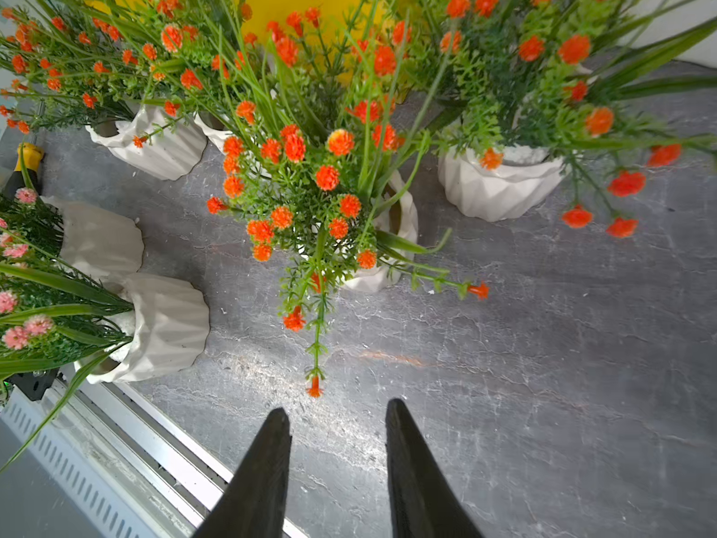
The distance from the camera to pixel (88, 344) is 20 centimetres.
Pixel (549, 86) lies at roughly 13 centimetres from the camera.
Of pixel (386, 295) and pixel (515, 78), the camera is closer to pixel (515, 78).
Of pixel (145, 468) and pixel (673, 321), the one with the larger depth is pixel (145, 468).
The distance between the lens and pixel (349, 378) is 27 centimetres.
